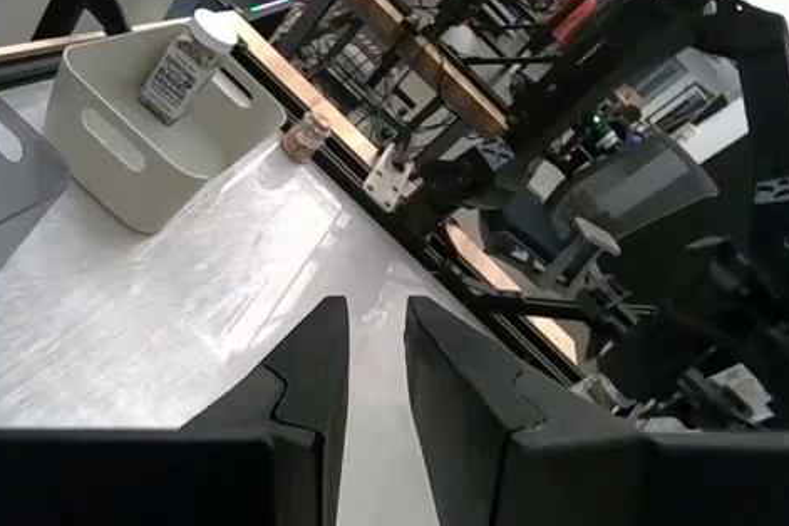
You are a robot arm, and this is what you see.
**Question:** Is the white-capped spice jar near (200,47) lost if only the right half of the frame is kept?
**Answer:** Yes.

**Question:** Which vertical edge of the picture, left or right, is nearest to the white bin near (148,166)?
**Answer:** Left.

